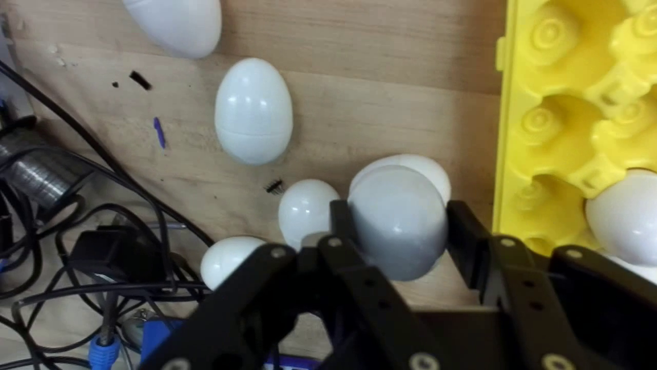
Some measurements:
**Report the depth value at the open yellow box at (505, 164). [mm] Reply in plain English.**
The open yellow box at (505, 164) sits about 186 mm away.

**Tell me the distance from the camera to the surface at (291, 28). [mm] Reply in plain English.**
216 mm from the camera.

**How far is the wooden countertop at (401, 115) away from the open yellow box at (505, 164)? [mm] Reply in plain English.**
Approximately 71 mm.

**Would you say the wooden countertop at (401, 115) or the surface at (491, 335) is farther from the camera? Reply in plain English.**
The more distant is the wooden countertop at (401, 115).

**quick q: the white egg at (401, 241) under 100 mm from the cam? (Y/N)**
N

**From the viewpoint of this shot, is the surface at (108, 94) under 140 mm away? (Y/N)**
N

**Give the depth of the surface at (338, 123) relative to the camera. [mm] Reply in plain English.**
It's 243 mm away.

